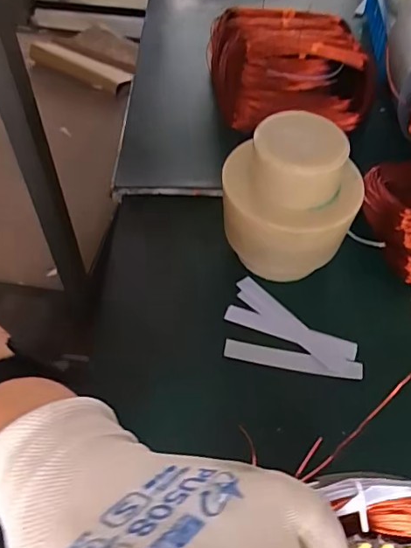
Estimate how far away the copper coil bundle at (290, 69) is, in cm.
60.2
